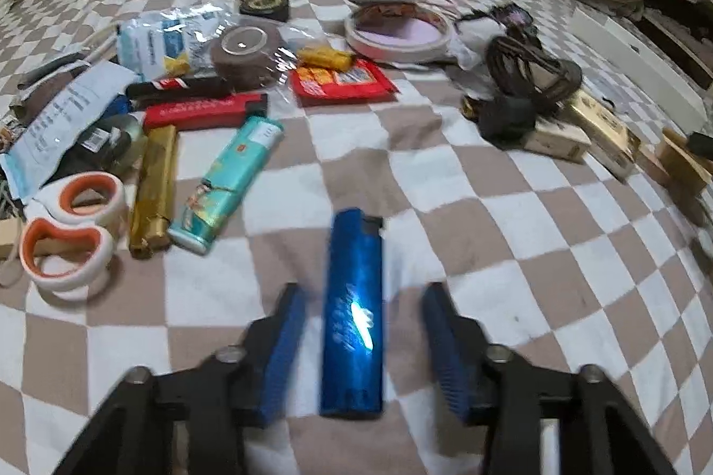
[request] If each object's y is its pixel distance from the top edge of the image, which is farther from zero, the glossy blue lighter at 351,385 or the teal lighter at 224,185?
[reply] The glossy blue lighter
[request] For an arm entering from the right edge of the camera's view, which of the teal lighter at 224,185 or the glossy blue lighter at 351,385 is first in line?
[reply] The glossy blue lighter
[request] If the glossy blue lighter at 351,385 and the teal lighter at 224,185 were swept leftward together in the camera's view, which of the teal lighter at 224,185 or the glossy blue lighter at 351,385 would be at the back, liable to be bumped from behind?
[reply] The glossy blue lighter
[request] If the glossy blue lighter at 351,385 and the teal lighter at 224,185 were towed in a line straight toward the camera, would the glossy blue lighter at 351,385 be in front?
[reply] Yes
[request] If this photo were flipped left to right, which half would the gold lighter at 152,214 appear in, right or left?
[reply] Right
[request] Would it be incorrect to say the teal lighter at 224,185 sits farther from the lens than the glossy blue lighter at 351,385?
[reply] No
